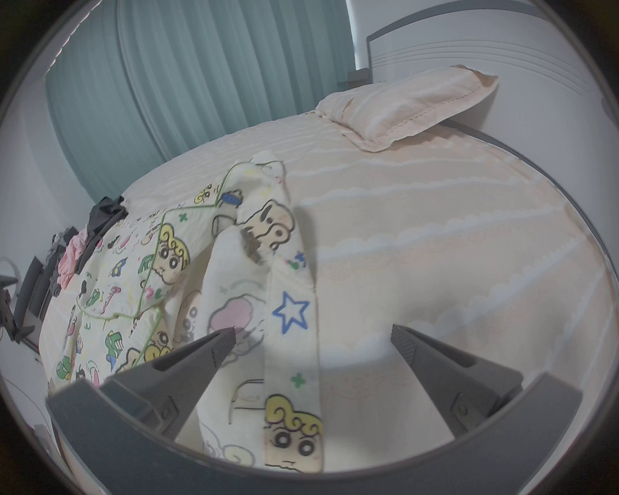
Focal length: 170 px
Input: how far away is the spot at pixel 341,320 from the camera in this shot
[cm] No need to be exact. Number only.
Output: 9
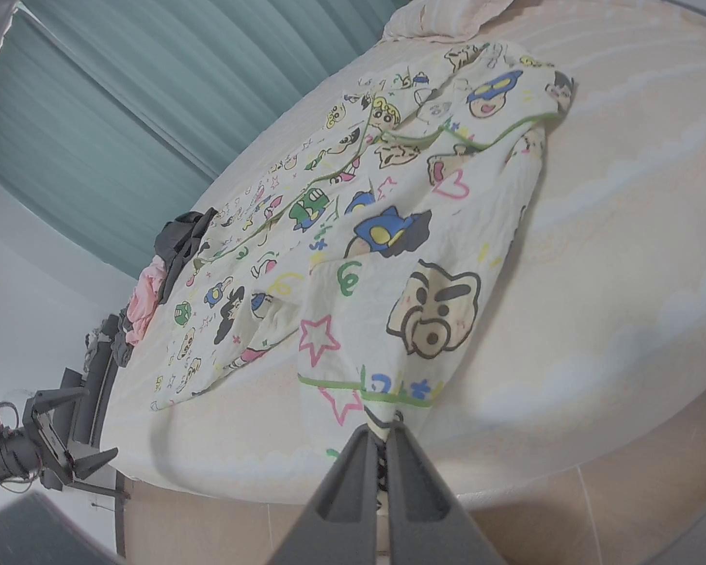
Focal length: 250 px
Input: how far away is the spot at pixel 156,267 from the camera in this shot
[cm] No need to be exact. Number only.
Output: 63
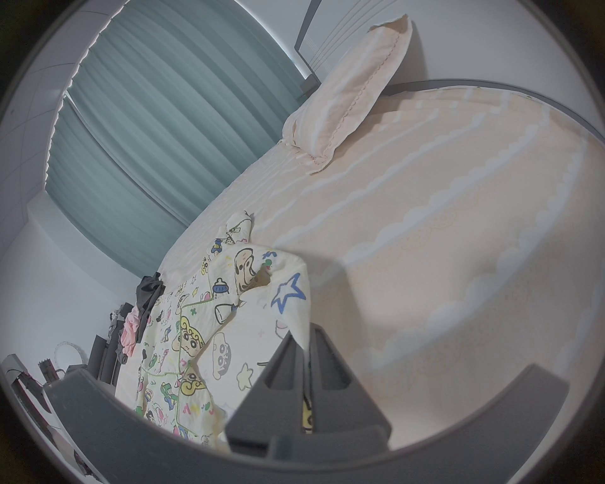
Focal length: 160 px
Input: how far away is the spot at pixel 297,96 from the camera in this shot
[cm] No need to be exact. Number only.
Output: 107
